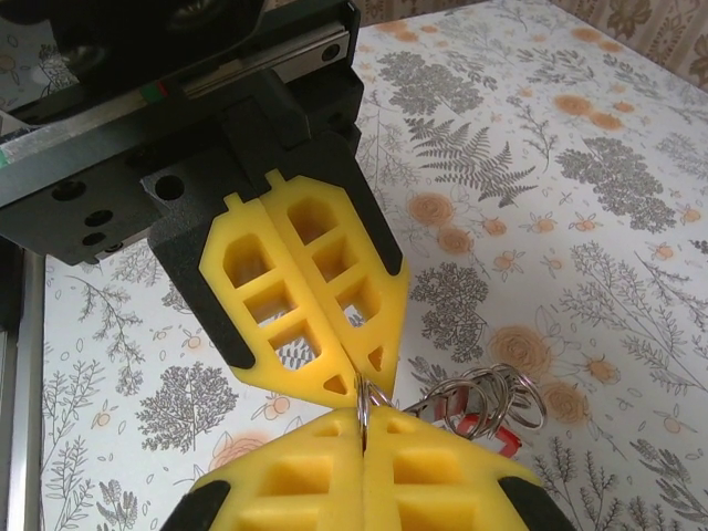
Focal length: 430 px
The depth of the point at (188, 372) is 29.4 cm.
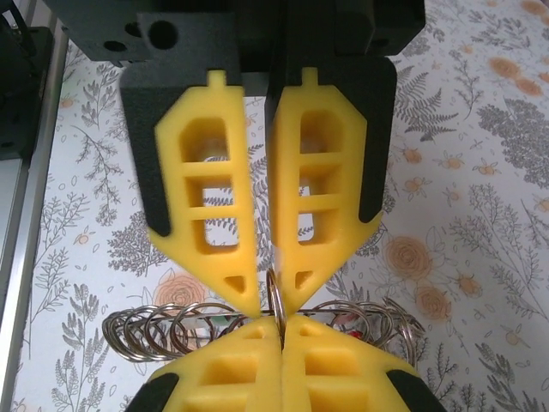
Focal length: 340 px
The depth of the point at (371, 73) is 7.9 cm.
